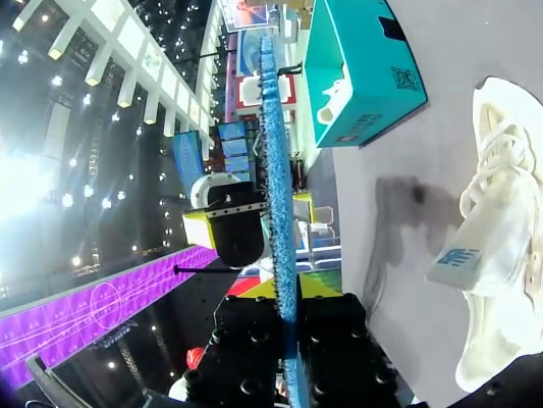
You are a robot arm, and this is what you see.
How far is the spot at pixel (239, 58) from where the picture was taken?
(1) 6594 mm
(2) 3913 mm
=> 1
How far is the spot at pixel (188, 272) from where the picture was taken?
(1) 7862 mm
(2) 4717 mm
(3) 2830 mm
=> 1
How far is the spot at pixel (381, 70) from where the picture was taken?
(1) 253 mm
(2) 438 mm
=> 1
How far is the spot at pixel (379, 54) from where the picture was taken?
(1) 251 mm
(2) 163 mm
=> 1
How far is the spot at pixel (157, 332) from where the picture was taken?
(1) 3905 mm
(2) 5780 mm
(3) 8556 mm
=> 2
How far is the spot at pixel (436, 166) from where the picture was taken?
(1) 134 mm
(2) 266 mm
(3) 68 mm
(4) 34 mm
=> 2
